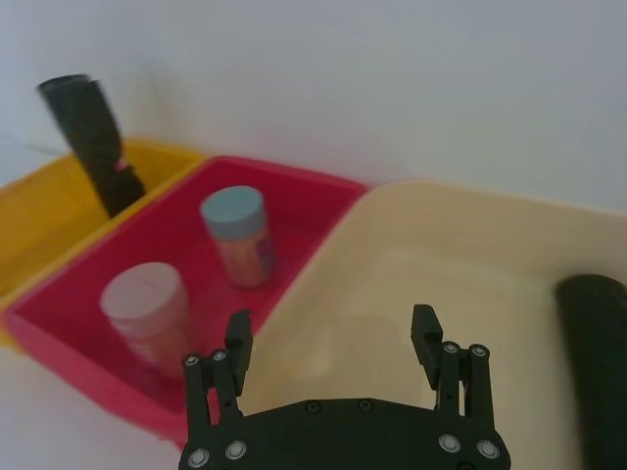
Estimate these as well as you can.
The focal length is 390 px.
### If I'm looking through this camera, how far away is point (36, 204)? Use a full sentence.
Relative to the camera, point (36, 204) sits at a depth of 44.8 centimeters.

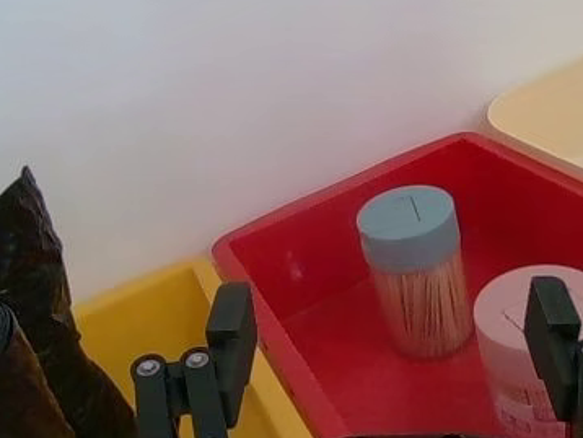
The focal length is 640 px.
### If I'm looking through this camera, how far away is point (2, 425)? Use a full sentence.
Relative to the camera, point (2, 425) sits at a depth of 16.6 centimeters.

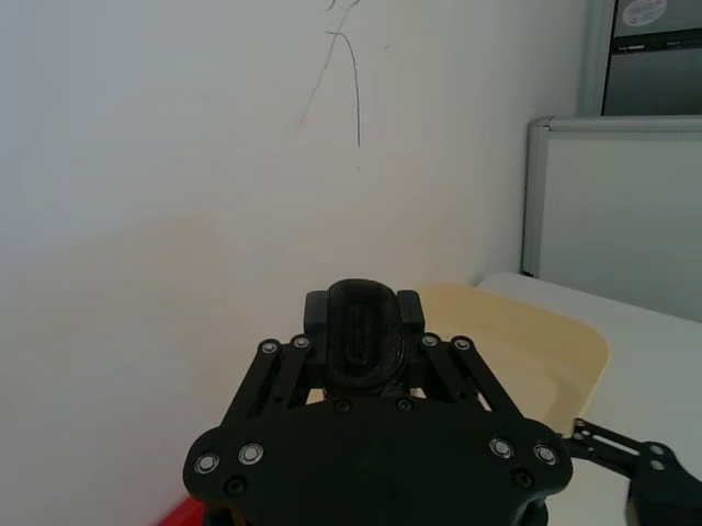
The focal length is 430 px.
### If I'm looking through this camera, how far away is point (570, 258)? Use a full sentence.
Relative to the camera, point (570, 258) sits at a depth of 90.5 centimeters.

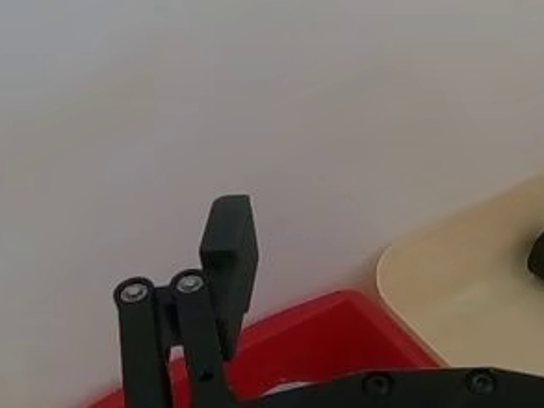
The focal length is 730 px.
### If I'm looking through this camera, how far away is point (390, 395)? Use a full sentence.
Relative to the camera, point (390, 395) sits at a depth of 11.9 centimeters.

